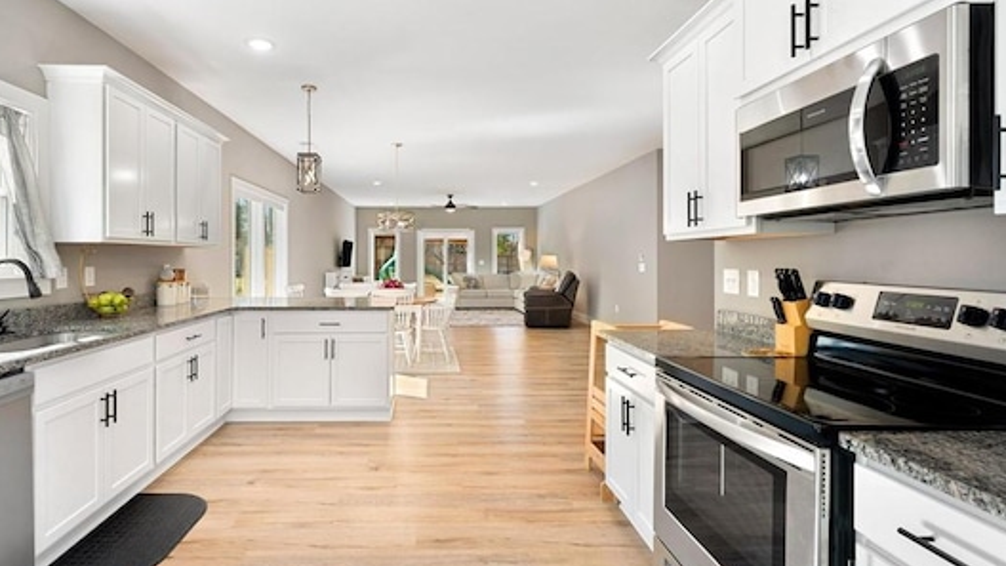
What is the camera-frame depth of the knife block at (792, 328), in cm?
197.2
